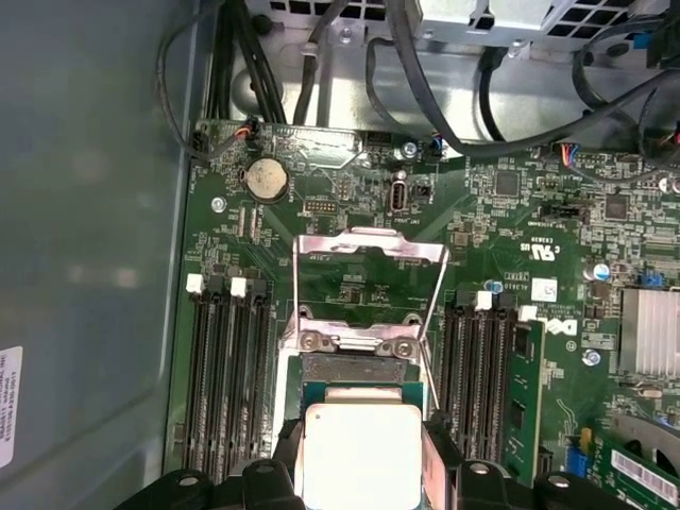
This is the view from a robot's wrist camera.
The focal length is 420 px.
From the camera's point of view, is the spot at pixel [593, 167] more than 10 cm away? yes
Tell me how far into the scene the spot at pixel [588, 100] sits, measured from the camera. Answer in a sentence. From where the picture was taken, the spot at pixel [588, 100] is about 20.7 cm away.
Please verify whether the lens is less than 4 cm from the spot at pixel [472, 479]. no
